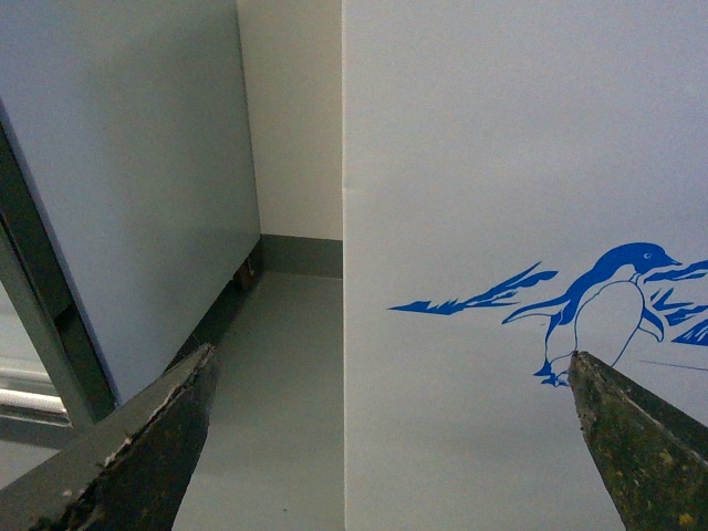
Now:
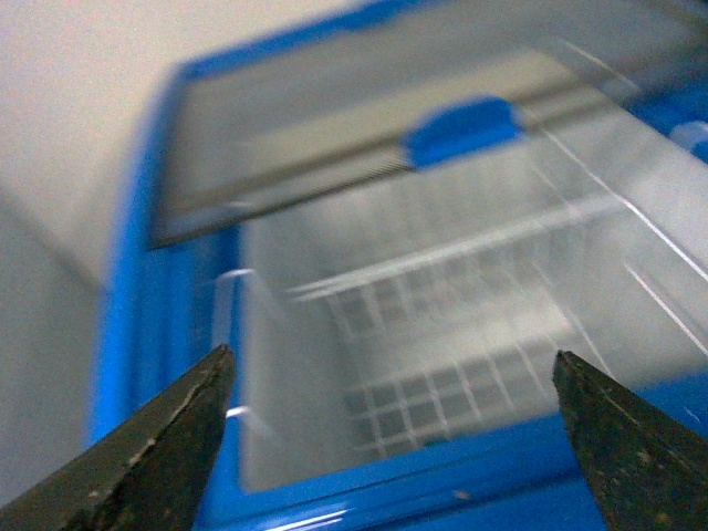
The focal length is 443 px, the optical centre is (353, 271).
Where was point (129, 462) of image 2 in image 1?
on the gripper
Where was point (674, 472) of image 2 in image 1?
on the gripper
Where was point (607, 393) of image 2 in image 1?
on the gripper
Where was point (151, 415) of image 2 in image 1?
on the gripper
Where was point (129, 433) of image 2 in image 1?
on the gripper
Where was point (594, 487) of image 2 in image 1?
on the gripper
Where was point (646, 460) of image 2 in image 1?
on the gripper
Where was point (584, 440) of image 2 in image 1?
on the gripper
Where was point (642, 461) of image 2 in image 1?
on the gripper
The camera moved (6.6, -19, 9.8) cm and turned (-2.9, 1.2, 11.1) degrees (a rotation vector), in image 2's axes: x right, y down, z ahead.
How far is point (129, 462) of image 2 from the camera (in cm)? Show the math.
Match in image 1: it moves with the camera, so can't triangulate
Depth by eye ≈ 6.4 cm
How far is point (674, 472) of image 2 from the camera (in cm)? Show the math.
Match in image 1: it moves with the camera, so can't triangulate
Depth by eye ≈ 6.7 cm
